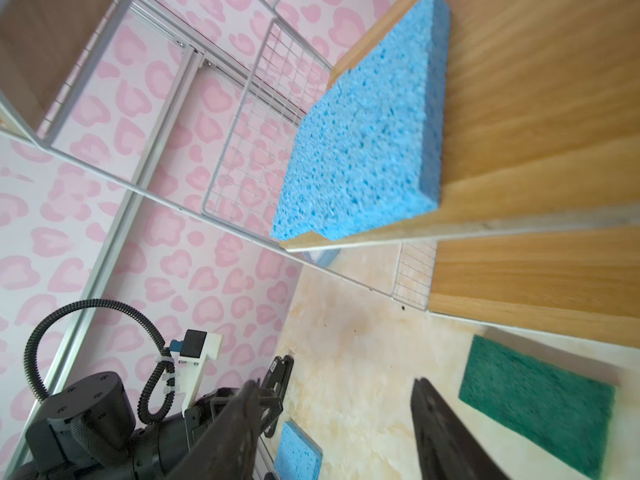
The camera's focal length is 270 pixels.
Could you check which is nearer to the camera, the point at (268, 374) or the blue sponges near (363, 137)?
the blue sponges near (363, 137)
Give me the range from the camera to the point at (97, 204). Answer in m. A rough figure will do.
approx. 0.56 m
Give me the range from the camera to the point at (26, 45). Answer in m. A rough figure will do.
approx. 0.12 m
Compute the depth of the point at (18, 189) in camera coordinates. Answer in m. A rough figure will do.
approx. 0.51 m
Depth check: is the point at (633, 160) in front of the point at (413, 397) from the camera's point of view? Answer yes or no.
yes
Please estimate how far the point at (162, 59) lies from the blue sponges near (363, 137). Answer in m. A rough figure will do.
approx. 0.65 m
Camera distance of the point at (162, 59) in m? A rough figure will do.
approx. 0.60 m
